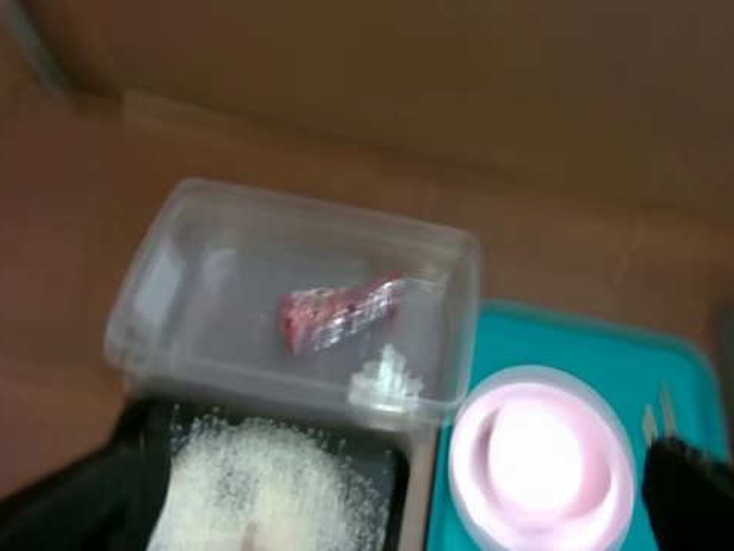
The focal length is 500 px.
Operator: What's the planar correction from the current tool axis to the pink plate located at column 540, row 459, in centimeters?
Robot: right 13.2 cm, then down 30.8 cm
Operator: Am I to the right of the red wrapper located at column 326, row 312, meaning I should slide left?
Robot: yes
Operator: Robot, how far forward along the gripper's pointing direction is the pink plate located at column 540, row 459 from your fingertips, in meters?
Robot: 0.292 m
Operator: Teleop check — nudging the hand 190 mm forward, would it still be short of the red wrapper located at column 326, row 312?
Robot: yes
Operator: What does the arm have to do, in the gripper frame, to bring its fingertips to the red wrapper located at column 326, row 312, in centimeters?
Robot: left 8.6 cm, then down 19.3 cm, then forward 38.3 cm
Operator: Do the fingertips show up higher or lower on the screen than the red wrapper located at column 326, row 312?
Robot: lower
